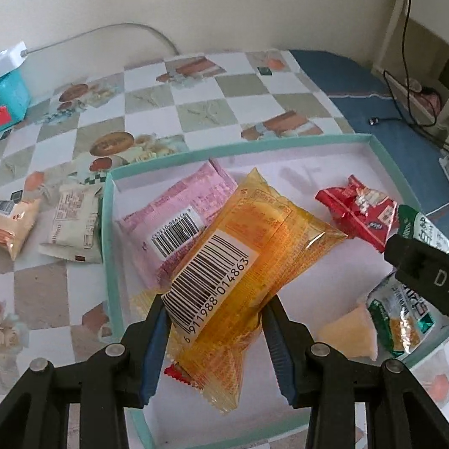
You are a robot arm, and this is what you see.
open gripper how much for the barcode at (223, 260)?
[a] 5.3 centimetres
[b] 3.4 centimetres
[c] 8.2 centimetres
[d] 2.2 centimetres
d
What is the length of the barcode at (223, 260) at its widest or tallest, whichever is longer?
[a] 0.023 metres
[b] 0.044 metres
b
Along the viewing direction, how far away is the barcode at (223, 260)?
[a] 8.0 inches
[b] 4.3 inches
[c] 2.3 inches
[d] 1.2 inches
b
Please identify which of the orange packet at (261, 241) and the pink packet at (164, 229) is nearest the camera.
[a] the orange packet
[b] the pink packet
a
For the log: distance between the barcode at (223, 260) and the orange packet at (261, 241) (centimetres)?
1.9 centimetres.
